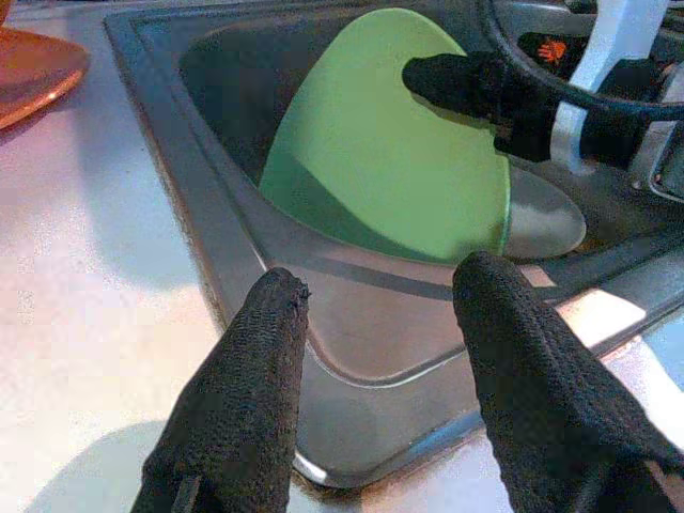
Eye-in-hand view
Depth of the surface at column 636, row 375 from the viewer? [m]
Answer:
About 0.129m.
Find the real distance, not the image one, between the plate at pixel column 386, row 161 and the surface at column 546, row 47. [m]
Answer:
About 0.130m.
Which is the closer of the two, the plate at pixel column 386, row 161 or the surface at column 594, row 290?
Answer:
The surface at column 594, row 290.
